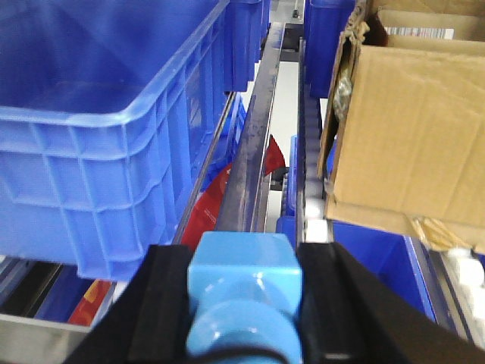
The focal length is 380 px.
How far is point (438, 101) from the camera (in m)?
0.296
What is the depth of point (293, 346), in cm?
8.3
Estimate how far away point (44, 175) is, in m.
0.270
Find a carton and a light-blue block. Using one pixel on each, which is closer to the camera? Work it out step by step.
Carton: at (408, 120), depth ≈ 30.9 cm
Light-blue block: at (242, 265), depth ≈ 9.4 cm
Compare the depths: 9.4 < 30.9
Closer to the camera: light-blue block
